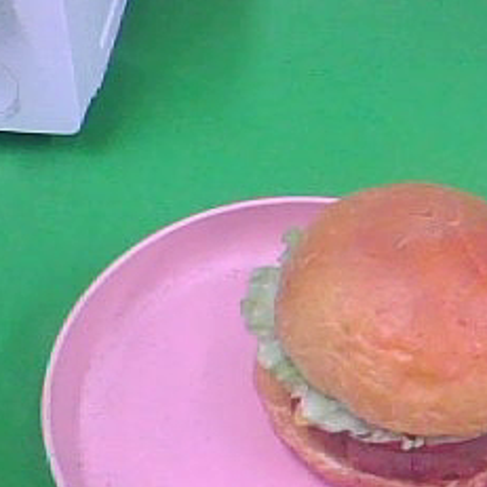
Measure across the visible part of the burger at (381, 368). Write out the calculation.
Real size ≈ 11.9 cm
Opposite edges: (323, 480), (473, 195)
Apparent size = √((473 − 323)² + (480 − 195)²) = 322 px
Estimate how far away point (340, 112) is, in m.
0.57
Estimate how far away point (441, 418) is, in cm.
35.0
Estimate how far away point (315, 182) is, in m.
0.53
